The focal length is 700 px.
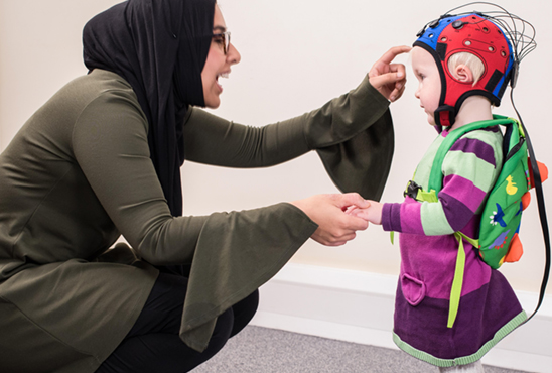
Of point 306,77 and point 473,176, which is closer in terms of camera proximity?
point 473,176

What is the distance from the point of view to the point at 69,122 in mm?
1421

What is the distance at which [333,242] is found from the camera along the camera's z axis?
139cm

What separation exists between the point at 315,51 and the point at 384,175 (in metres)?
1.08

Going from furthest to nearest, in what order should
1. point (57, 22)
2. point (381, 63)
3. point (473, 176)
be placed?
point (57, 22)
point (381, 63)
point (473, 176)

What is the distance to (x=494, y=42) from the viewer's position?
1422 mm

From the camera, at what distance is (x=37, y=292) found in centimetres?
143

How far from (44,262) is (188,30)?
0.57 metres

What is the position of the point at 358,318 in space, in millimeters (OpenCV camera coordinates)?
(296, 475, 2489)

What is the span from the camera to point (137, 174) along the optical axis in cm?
137

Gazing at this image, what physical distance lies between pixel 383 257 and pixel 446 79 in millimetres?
1268

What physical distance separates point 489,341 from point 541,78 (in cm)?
111

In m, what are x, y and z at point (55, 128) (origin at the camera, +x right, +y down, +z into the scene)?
(-0.44, -0.11, 1.44)

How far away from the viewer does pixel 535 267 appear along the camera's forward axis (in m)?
2.30

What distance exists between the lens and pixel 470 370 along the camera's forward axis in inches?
57.3

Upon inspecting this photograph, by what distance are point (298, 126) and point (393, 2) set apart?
3.05 ft

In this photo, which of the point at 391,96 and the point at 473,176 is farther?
the point at 391,96

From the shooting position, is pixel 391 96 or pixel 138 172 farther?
pixel 391 96

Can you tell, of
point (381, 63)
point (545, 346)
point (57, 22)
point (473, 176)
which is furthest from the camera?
point (57, 22)

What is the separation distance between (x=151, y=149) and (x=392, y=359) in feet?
3.96

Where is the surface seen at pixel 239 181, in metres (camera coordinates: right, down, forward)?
(-0.15, -0.02, 2.91)

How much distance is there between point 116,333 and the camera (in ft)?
4.70

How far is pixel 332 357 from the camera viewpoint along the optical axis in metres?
2.31
